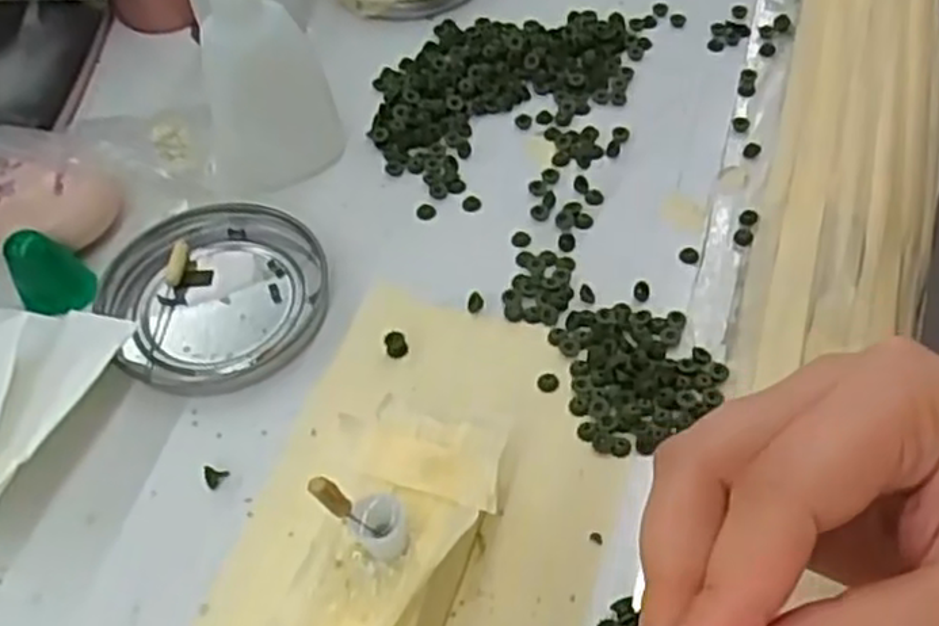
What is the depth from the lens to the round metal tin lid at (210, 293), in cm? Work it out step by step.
Edge pixels: (94, 302), (329, 301)
True span across the line of sight ~ 8.4 cm
Apparent span = sqrt((329 - 94)**2 + (302 - 301)**2) = 235 px
Focal length ~ 910 px
Depth = focal length * true span / apparent span = 910 * 8.4 / 235 = 32.5 cm
